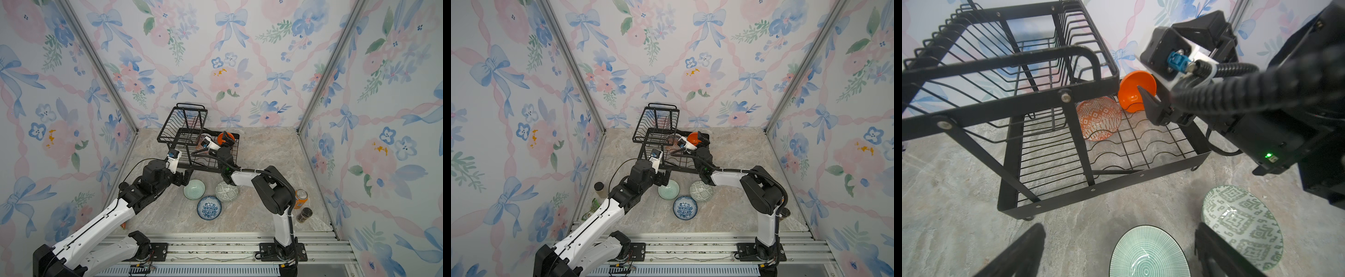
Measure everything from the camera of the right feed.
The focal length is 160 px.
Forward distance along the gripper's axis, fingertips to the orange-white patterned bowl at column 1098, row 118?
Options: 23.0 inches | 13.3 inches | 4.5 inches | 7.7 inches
13.3 inches
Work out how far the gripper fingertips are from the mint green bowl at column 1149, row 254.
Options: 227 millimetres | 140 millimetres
227 millimetres
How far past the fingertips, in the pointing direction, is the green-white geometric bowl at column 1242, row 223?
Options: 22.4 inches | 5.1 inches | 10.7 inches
5.1 inches
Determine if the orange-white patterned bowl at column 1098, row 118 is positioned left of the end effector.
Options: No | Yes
Yes
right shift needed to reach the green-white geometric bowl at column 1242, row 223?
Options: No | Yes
Yes
